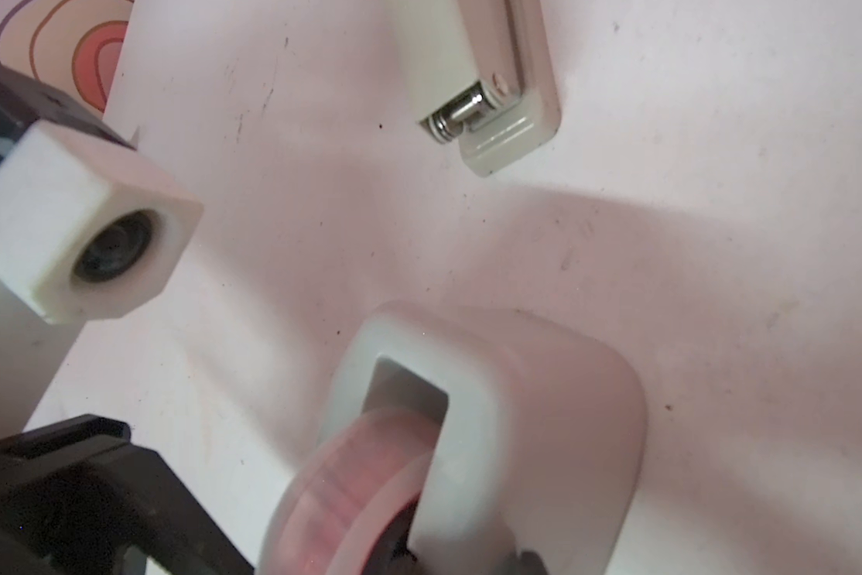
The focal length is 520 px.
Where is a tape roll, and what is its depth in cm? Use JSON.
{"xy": [359, 482], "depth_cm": 10.6}
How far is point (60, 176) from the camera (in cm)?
10.1
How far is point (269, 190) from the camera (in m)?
0.259
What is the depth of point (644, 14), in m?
0.139
